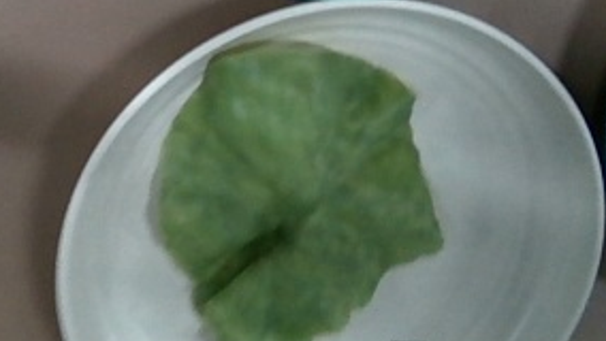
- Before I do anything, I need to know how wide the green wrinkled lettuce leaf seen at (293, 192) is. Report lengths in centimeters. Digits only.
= 9.4
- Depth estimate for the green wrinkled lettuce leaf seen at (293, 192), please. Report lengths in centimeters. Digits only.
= 26.9
